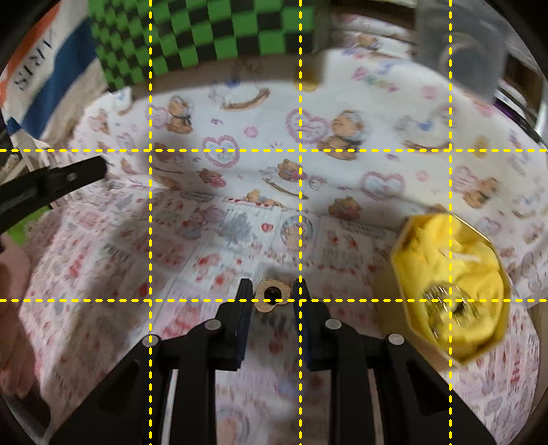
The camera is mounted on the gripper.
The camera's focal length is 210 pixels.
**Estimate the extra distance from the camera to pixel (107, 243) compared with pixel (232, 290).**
3.0 centimeters

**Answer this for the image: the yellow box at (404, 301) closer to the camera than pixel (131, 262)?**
yes

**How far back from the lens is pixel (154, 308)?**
13.8 centimeters

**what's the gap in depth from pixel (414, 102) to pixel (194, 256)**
8.2 centimeters

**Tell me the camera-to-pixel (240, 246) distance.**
17.6 centimeters

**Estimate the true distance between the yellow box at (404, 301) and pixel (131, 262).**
21.9 centimeters

